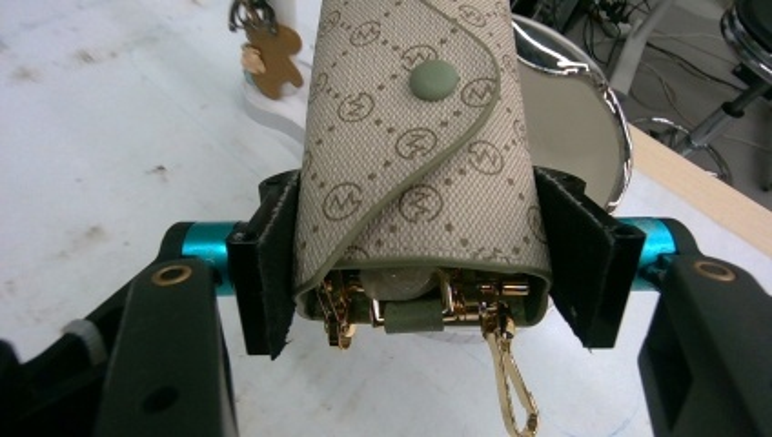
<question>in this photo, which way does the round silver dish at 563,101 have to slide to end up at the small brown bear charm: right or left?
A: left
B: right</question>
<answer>A</answer>
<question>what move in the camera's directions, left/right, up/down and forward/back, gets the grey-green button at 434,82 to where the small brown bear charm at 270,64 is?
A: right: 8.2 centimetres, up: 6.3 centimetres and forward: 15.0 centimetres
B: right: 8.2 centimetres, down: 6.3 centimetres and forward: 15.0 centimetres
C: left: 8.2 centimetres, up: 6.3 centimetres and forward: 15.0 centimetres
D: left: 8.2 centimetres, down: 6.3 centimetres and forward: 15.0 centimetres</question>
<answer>C</answer>
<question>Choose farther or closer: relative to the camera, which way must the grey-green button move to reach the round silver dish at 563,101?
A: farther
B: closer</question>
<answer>A</answer>
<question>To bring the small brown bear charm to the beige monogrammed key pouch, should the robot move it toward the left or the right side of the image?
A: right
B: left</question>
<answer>A</answer>
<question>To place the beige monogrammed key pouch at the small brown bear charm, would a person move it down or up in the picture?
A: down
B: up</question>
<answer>B</answer>
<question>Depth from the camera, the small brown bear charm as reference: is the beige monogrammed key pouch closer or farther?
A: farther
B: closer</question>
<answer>B</answer>
